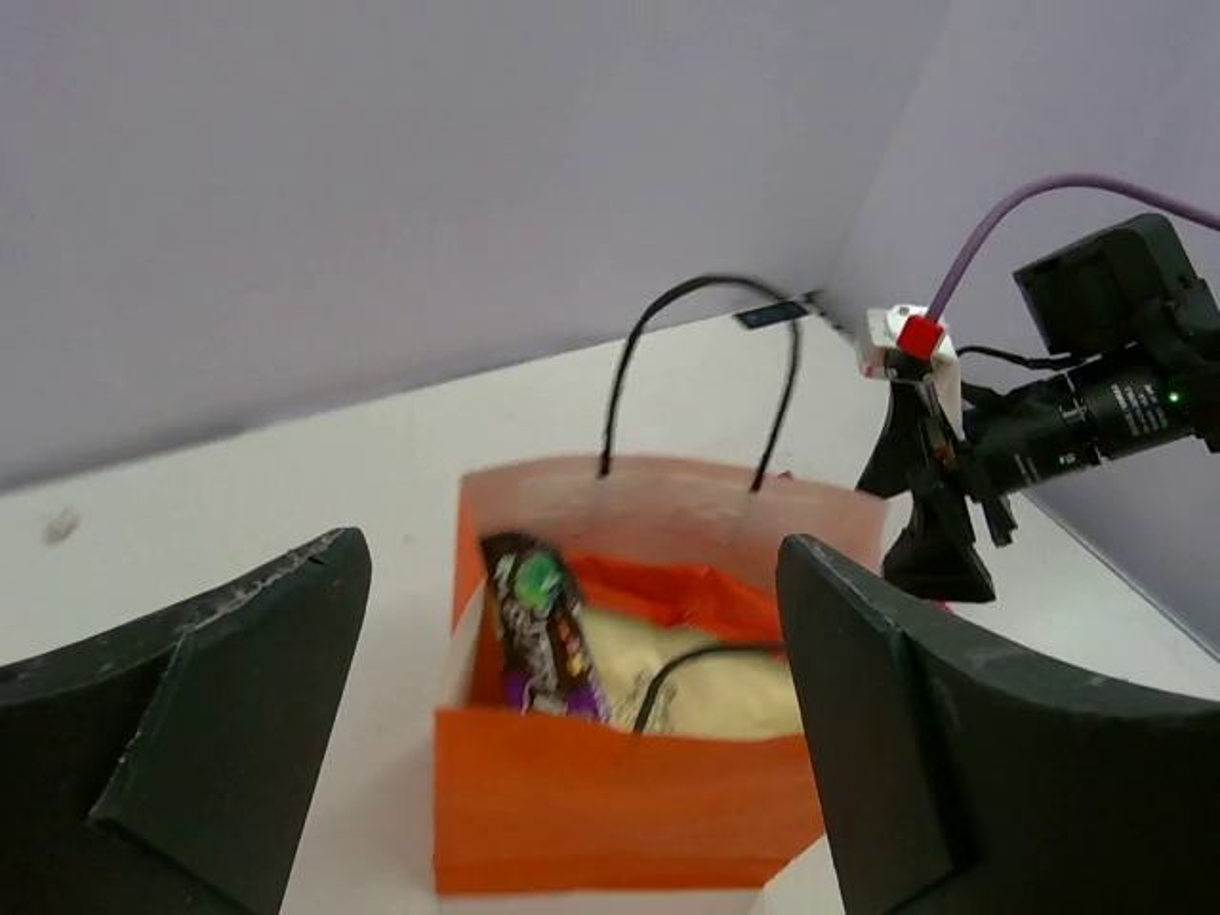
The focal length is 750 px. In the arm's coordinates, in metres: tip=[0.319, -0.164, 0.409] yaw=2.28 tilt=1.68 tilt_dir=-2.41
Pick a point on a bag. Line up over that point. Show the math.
Bag: pixel (553, 805)
Going straight down, the gripper lands: below the picture
Gap right in the picture ~ 0.024 m
Gap up in the picture ~ 0.034 m
Picture right, in the arm's axes = (cos(yaw), sin(yaw)) = (cos(2.28), sin(2.28)) = (-0.651, 0.759)
Picture up, in the arm's axes = (-sin(yaw), cos(yaw)) = (-0.759, -0.651)
Move = gap right * picture right + gap up * picture up = 0.024 * (-0.651, 0.759) + 0.034 * (-0.759, -0.651) = (-0.041, -0.004) m
Goal = tip + move = (0.319, -0.164) + (-0.041, -0.004) = (0.278, -0.168) m
Distance to move = sqrt((-0.041)**2 + (-0.004)**2) = 0.041 m
Already lined up (within 0.02 m)? 0.041 >= 0.02, so no
